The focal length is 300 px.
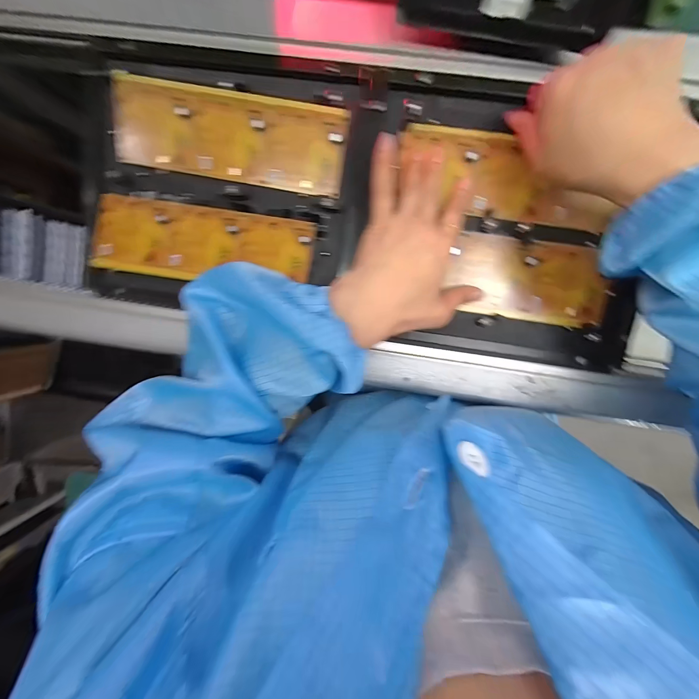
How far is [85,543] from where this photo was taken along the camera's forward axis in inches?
7.61

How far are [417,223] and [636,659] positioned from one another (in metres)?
0.25

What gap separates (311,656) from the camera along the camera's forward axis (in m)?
0.12

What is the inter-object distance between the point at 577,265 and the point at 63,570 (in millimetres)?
457

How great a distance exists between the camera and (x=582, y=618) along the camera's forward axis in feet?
0.36

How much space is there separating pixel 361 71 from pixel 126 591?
40.5 centimetres

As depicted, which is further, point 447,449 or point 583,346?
point 583,346

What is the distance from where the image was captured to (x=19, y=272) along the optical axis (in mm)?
444

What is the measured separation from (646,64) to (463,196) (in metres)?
0.12

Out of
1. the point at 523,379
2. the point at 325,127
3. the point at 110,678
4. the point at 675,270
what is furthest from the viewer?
the point at 523,379

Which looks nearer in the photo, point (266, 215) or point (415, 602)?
point (415, 602)

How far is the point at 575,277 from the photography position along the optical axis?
279 mm

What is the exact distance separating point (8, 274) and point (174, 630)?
0.56 m

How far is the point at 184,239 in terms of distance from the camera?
291 millimetres

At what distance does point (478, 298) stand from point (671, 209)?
0.13 m

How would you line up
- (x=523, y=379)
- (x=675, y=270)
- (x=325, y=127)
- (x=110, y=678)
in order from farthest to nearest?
(x=523, y=379) > (x=325, y=127) > (x=675, y=270) > (x=110, y=678)

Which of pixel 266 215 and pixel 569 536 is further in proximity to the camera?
pixel 266 215

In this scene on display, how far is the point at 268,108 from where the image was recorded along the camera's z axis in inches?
10.29

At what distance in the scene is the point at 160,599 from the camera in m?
0.15

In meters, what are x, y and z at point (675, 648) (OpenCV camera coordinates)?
(0.115, 0.105, 0.104)

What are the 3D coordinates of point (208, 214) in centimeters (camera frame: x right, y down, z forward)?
(-13.7, -13.2, 28.8)

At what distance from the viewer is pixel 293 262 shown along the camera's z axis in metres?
0.28

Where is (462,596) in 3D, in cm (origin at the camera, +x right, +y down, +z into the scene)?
(5.2, 11.4, 13.6)
